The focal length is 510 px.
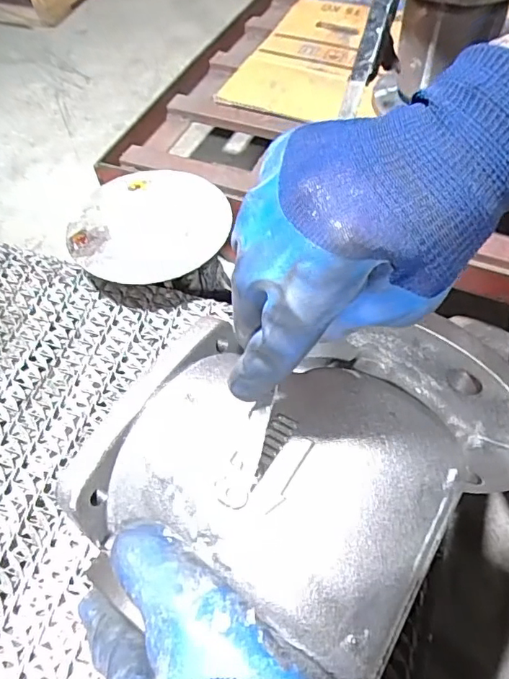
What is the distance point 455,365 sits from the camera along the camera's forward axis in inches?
10.51

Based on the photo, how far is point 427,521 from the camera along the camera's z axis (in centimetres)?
25.9

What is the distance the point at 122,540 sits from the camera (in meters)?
0.208

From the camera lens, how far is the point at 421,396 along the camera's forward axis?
0.976ft

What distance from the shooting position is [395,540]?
0.245 meters

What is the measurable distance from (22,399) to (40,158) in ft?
2.325

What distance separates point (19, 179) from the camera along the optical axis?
0.960m

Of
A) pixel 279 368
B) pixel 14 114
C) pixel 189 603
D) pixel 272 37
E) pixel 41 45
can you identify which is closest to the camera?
pixel 189 603

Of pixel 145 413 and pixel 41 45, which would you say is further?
pixel 41 45

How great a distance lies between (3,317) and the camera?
1.723 feet

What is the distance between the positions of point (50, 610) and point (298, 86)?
0.833 meters

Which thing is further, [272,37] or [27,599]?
[272,37]

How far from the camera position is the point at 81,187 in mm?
926

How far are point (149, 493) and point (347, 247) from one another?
0.164 metres

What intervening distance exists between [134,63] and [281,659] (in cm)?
129.1

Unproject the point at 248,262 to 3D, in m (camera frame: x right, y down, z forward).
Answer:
(-0.003, -0.032, 0.215)

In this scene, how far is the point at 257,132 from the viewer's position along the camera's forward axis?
850 mm

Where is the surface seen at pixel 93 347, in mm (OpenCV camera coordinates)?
(-157, 7, 501)

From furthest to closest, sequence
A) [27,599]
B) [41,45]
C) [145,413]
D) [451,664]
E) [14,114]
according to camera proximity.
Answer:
[41,45] > [14,114] > [451,664] > [27,599] > [145,413]

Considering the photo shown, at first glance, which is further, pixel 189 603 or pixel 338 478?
pixel 338 478

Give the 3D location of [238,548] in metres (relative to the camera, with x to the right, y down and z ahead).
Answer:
(-0.007, 0.096, 0.237)

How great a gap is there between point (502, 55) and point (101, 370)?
1.314 feet

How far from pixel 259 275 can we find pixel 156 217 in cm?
36.2
